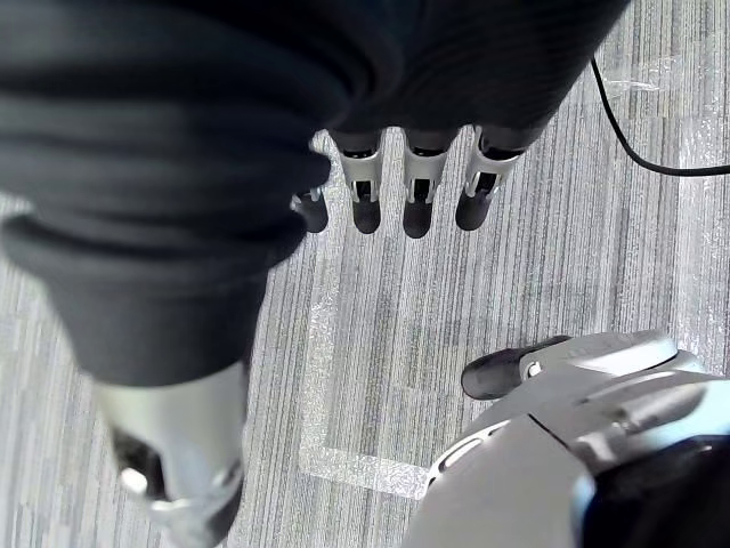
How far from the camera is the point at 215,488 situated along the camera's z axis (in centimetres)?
7.5

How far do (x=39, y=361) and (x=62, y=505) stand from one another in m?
0.352

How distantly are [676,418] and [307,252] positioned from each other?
56.7cm

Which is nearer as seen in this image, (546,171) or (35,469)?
(546,171)

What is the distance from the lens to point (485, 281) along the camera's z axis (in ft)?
1.857

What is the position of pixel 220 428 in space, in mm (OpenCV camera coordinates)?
(-28, 29, 70)

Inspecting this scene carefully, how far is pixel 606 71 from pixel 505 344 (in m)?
0.488

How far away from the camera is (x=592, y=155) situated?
1.813 ft

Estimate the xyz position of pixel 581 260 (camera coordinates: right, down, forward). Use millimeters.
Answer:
(354, -40, 541)

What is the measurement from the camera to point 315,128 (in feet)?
0.201

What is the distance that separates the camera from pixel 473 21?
66 mm

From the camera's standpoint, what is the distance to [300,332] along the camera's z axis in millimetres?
637

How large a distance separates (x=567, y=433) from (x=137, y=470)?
0.164 meters

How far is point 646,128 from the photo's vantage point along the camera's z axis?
0.547 metres

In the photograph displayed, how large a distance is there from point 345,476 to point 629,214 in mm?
627

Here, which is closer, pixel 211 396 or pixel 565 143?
pixel 211 396

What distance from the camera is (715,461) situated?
0.120 m

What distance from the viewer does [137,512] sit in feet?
2.338

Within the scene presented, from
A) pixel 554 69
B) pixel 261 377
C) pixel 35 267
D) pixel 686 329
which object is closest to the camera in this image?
pixel 35 267

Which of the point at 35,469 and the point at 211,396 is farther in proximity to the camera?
the point at 35,469

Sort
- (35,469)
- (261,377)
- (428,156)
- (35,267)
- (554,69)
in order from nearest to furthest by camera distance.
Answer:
1. (35,267)
2. (554,69)
3. (428,156)
4. (261,377)
5. (35,469)

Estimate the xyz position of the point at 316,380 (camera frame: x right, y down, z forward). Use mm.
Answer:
(-72, 171, 620)
